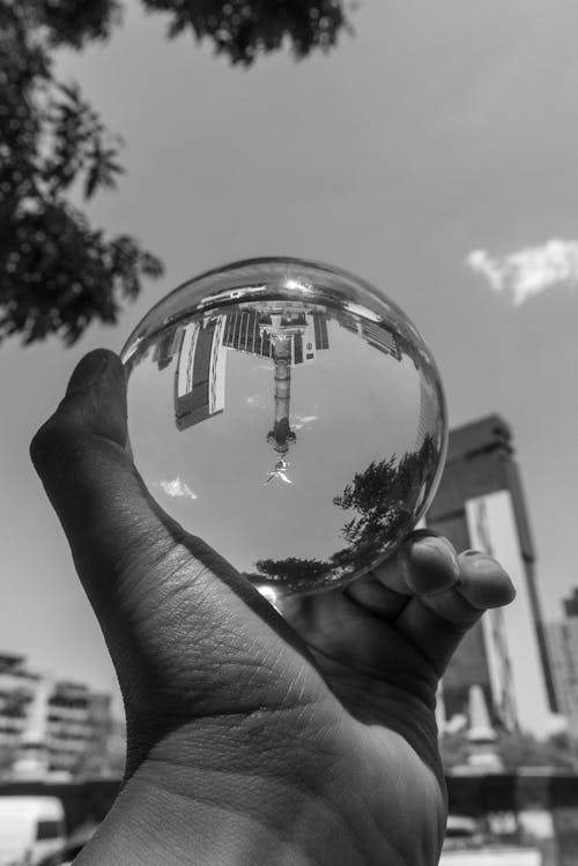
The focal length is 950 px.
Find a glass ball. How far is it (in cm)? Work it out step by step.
Location: (286, 419)
Edge pixels: (184, 283), (390, 553)
Size in the image = √((390 − 184)² + (553 − 283)²) = 340 px
Actual size ≈ 9.0 cm
Distance = focal length × actual size ÷ size in the image = 950 × 9.0 ÷ 340 = 25.1 cm
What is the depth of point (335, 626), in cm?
30.0
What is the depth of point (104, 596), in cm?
23.5
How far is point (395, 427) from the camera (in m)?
0.256
